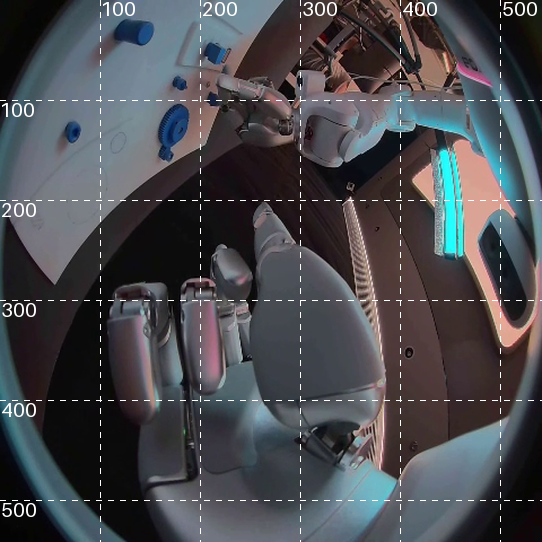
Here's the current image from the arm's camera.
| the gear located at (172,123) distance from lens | 0.16 m. |
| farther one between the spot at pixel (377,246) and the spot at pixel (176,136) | The spot at pixel (377,246). |
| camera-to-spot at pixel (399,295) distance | 1.13 m. |
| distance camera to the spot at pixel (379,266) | 1.47 m. |
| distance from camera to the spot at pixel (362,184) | 2.54 m. |
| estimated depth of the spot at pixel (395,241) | 1.43 m. |
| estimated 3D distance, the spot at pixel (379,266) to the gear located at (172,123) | 1.96 m. |
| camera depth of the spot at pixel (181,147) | 0.24 m. |
